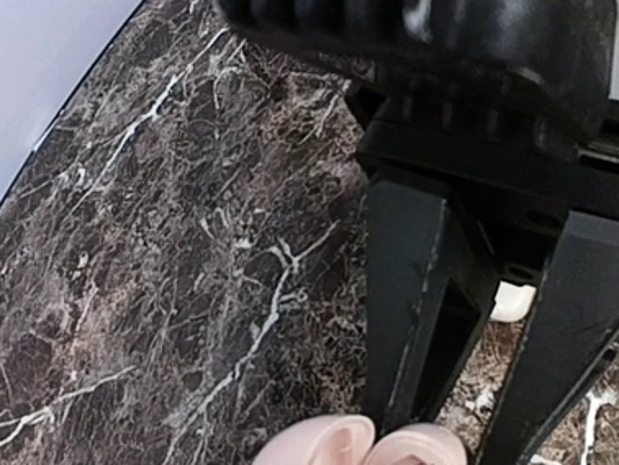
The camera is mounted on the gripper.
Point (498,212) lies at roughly 11.6 cm from the camera.
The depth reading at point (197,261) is 45.0 cm.
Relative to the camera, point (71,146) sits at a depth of 58.0 cm.
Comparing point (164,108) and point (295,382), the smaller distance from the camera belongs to point (295,382).
